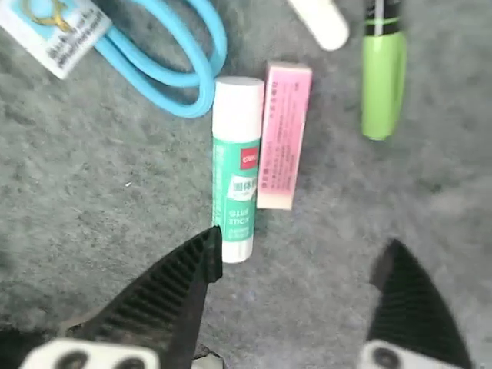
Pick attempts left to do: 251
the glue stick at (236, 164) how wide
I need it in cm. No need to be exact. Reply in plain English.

The glue stick at (236, 164): about 2 cm.

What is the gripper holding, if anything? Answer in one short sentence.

The gripper isn't holding anything.

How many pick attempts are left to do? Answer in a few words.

251 pick attempts

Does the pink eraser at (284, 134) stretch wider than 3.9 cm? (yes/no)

No.

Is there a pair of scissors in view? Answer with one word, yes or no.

No

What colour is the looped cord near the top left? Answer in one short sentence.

The looped cord is light blue.

